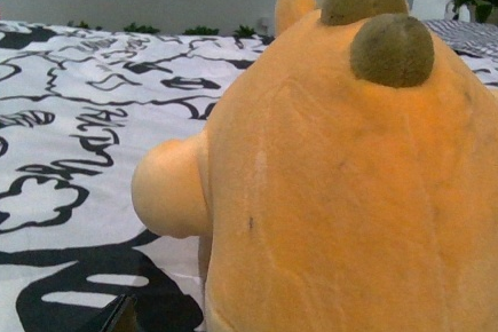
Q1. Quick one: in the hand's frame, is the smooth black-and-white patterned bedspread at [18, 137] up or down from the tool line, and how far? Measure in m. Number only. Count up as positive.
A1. -0.078

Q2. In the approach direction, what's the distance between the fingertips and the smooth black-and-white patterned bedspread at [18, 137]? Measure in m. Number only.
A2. 0.309

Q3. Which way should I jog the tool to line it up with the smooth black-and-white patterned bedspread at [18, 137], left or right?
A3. left

